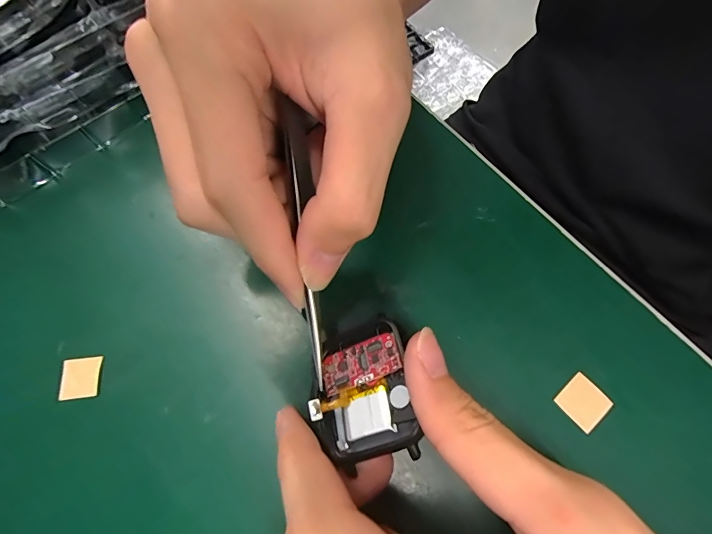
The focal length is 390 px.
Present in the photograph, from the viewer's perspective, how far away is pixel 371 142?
118 mm

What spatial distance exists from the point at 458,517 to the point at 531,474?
0.162ft

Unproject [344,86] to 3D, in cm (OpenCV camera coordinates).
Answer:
(-0.4, -5.6, 11.9)

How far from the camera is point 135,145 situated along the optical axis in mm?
204

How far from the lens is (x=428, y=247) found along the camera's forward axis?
0.546ft

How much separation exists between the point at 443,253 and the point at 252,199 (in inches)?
3.42

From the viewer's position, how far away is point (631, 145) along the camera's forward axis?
294 millimetres

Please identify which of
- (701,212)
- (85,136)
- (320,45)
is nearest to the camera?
(320,45)

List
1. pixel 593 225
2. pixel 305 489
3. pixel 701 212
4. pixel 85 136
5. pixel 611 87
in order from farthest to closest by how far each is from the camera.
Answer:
pixel 593 225 > pixel 611 87 > pixel 701 212 > pixel 85 136 > pixel 305 489

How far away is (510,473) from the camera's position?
0.327 ft

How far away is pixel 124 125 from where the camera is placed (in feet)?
0.624

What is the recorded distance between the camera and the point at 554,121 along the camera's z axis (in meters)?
0.340

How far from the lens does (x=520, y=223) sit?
0.554 feet

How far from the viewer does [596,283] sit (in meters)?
0.153

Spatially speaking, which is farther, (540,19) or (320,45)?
(540,19)

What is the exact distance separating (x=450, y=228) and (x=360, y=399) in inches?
3.23

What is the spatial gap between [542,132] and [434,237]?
252 millimetres

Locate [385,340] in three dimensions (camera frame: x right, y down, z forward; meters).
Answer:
(0.011, 0.026, 0.138)

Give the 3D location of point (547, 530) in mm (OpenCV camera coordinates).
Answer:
(46, 63, 92)

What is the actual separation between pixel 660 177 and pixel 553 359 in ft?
0.730

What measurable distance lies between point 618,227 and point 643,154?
5.8 cm

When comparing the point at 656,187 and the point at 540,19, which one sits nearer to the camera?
the point at 656,187

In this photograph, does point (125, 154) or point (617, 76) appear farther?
point (617, 76)
